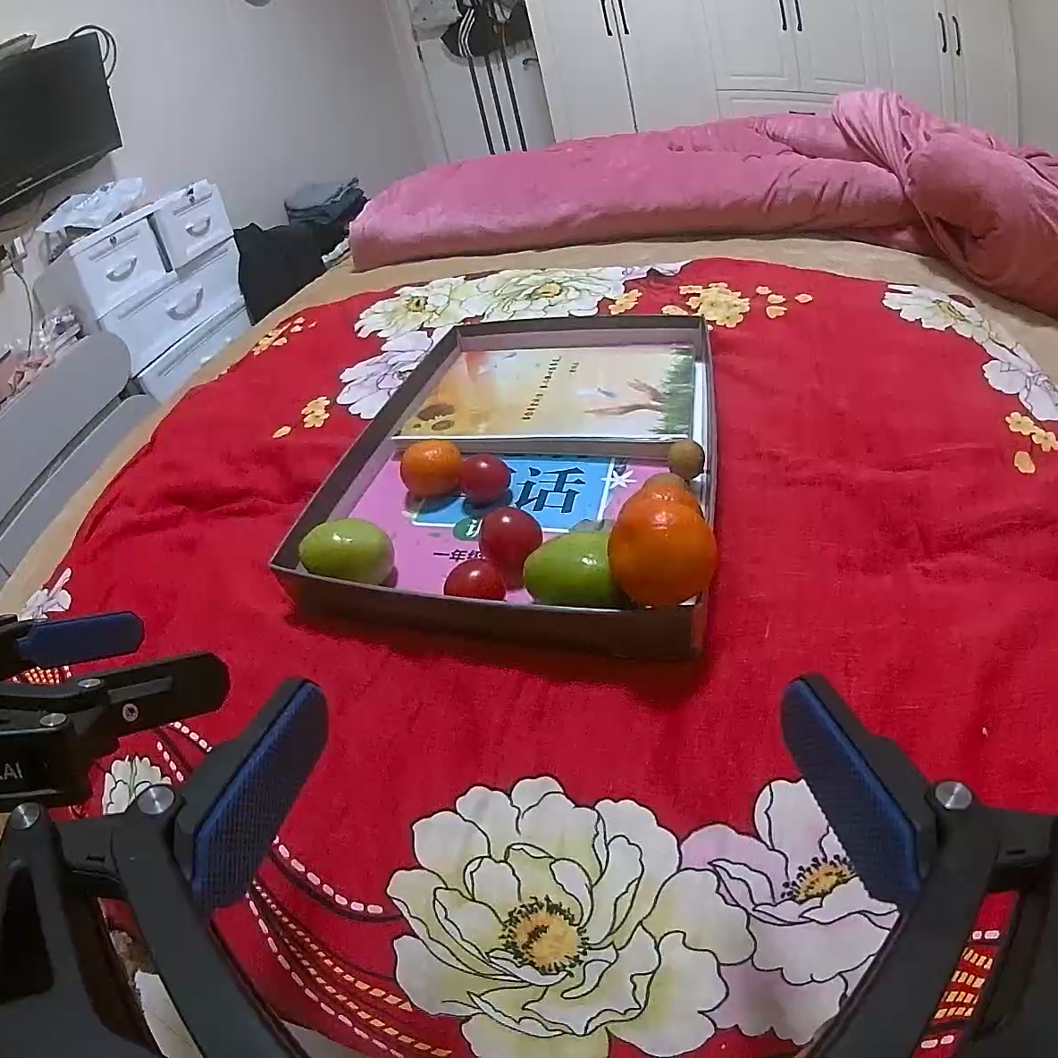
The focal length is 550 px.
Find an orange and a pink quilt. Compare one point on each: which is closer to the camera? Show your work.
Orange: pixel (660, 543), depth: about 19.7 cm
Pink quilt: pixel (983, 216), depth: about 40.7 cm
Compare the depths: 19.7 < 40.7
Answer: orange
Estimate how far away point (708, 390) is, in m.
0.340
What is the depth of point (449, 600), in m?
0.236
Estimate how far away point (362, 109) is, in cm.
223.0
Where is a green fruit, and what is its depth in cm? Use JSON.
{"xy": [348, 547], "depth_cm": 26.5}
